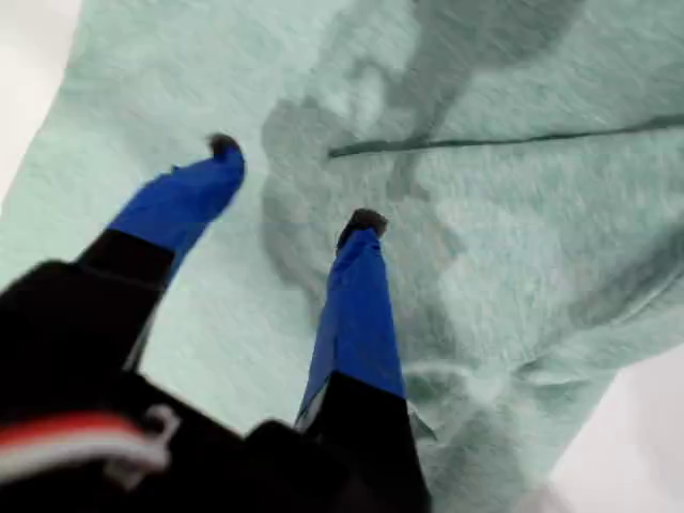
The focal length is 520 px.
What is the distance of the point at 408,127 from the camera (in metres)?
0.200

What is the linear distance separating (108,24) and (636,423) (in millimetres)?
277

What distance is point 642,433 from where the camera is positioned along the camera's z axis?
7.48 inches

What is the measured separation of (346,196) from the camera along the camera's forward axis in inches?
8.50

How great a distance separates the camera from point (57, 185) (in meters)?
0.284

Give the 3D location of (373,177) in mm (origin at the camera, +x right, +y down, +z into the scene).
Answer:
(14, -32, 208)

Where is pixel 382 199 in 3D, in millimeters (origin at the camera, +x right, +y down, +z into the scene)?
(18, -23, 209)

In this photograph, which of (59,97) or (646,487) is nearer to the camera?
(646,487)

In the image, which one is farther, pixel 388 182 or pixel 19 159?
pixel 19 159

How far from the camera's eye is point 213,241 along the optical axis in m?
0.252

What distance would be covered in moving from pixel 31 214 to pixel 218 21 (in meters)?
0.160

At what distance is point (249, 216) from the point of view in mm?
241

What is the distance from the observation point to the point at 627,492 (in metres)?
0.198

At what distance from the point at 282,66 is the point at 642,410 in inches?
7.43

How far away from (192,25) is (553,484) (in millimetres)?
241

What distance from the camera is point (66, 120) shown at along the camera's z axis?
0.271 meters

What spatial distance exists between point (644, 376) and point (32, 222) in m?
0.306

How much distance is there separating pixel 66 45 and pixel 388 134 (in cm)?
17.2

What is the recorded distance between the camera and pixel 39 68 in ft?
0.893

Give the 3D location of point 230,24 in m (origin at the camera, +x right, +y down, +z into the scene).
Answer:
(-0.045, -0.097, 0.220)
